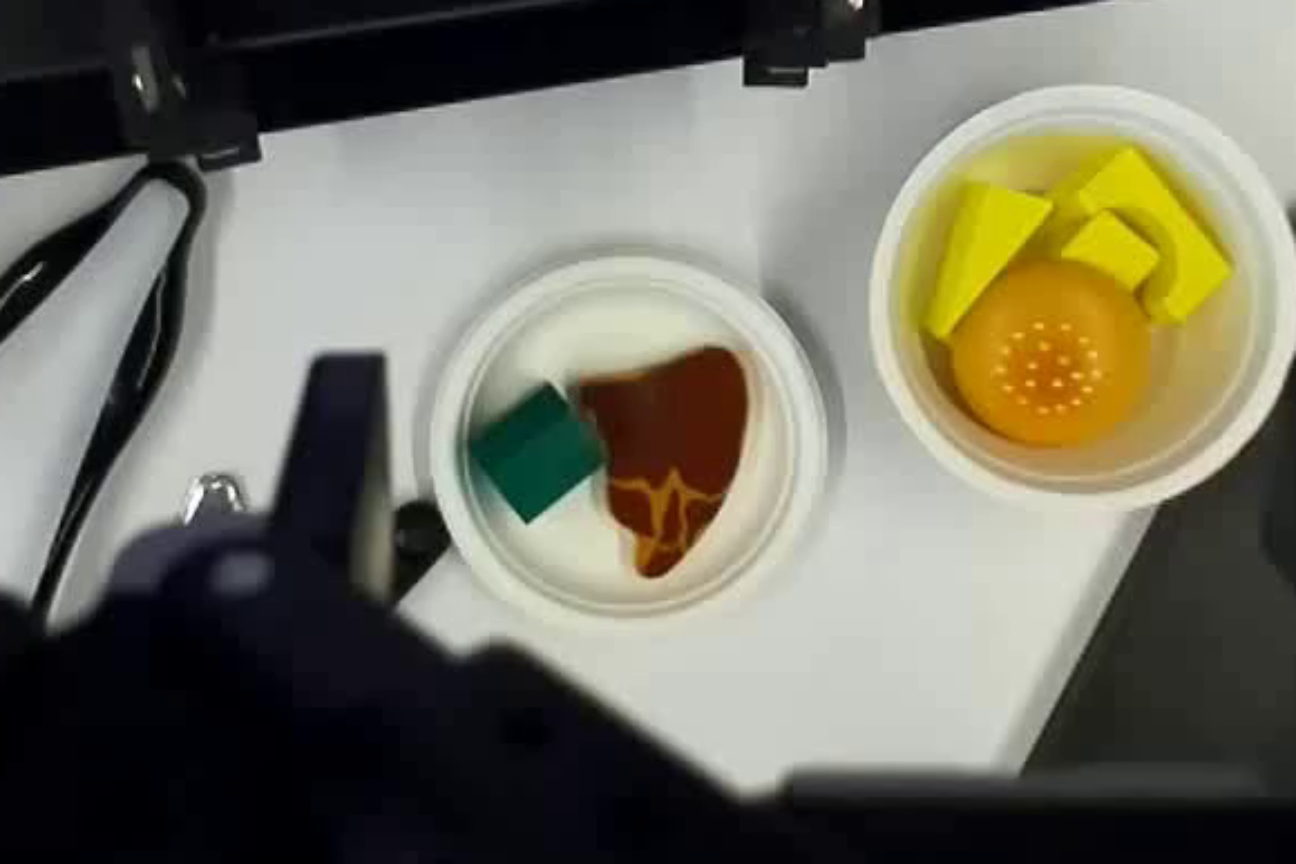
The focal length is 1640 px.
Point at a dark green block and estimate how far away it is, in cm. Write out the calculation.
Location: (537, 452)
Edges: (492, 483), (581, 419)
Apparent span = sqrt((581 - 492)^2 + (483 - 419)^2) = 110 px
Physical span: about 4.1 cm
Distance = focal length * physical span / apparent span = 1640 * 4.1 / 110 = 61.1 cm
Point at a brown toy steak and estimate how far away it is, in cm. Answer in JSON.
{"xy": [675, 452], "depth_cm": 63.6}
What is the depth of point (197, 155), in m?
0.532
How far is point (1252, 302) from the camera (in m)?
0.582
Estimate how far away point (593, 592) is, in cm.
64.7
